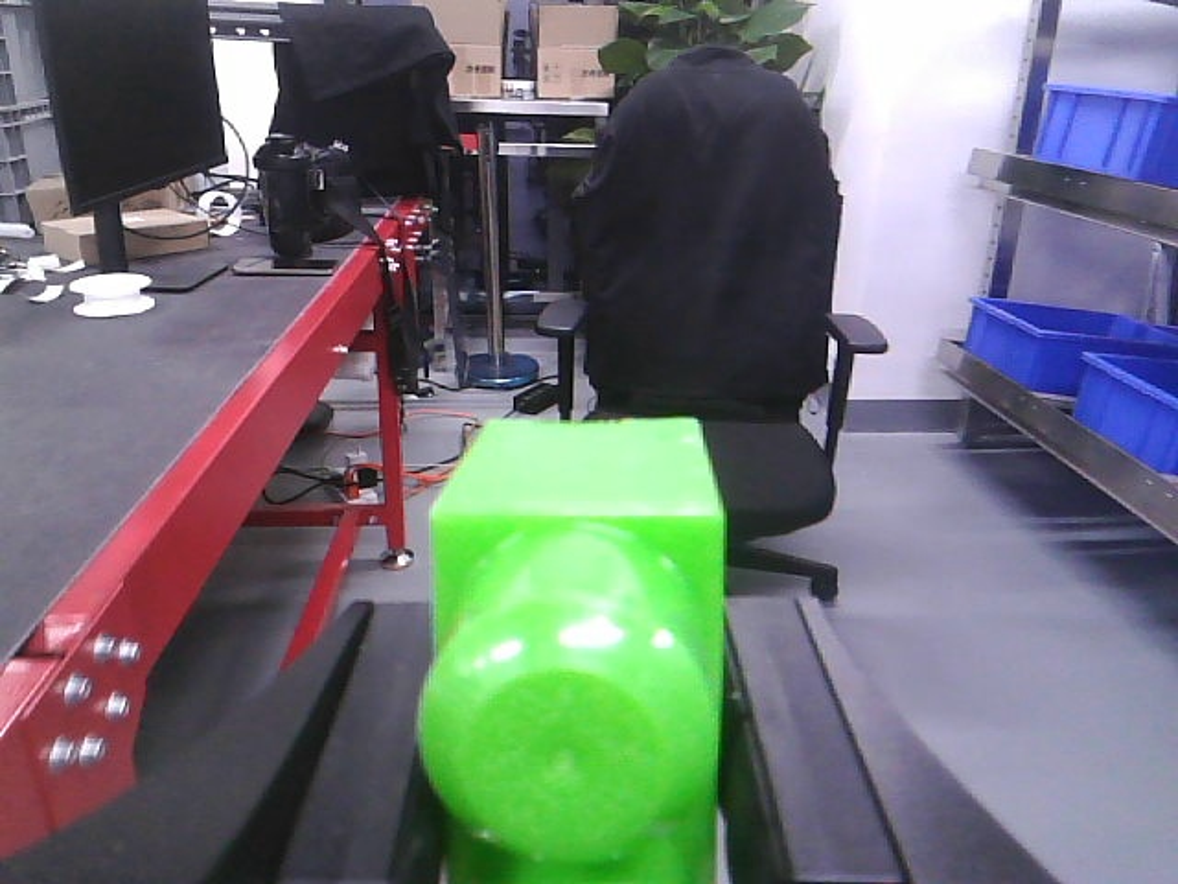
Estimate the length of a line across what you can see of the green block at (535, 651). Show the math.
Actual size ≈ 2.9 cm
Opposite edges: (433, 651), (724, 651)
Apparent size = 724 - 433 = 291 px
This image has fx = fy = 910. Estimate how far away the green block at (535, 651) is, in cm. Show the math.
Distance from the camera = focal length × actual size / apparent size = 910 × 2.9 / 291 = 9.1 cm
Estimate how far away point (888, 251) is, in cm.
254.0
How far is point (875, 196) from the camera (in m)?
2.491
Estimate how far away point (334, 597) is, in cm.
173.2
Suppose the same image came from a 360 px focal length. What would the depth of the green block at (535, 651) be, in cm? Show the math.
Distance from the camera = focal length × actual size / apparent size = 360 × 2.9 / 291 = 3.6 cm
